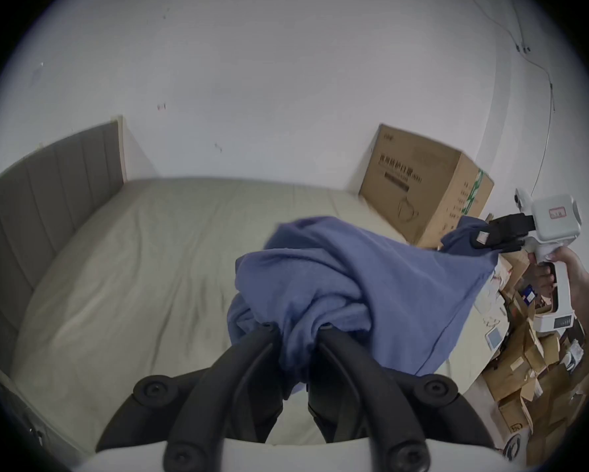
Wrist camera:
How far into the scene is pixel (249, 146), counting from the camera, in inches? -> 36.3 in
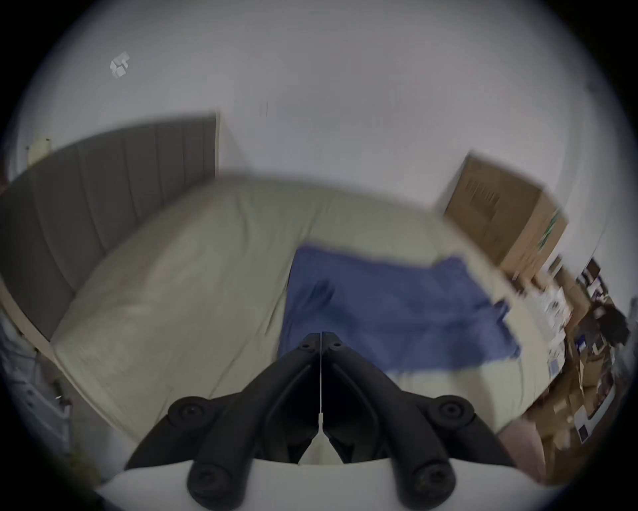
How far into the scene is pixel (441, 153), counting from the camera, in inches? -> 34.8 in
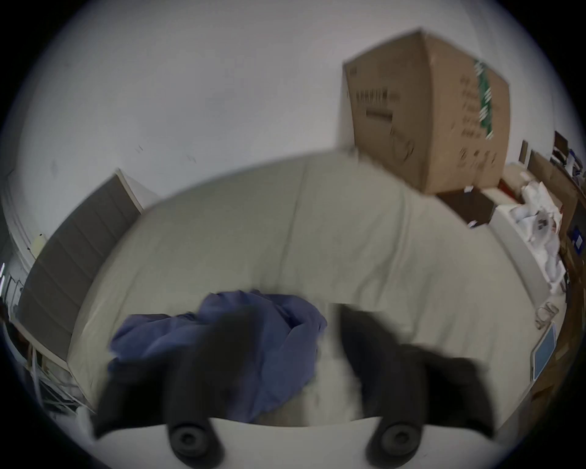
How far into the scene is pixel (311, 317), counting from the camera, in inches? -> 7.9 in
